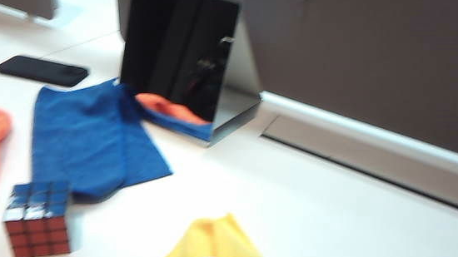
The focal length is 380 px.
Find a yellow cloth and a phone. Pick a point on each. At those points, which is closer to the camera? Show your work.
Yellow cloth: at (218, 238), depth ≈ 38.0 cm
Phone: at (37, 69), depth ≈ 75.2 cm
Comparison: 38.0 < 75.2
Closer: yellow cloth
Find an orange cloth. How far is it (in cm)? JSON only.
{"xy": [155, 102], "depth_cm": 63.8}
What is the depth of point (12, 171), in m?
0.509
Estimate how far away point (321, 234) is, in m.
0.474
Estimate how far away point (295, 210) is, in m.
0.507
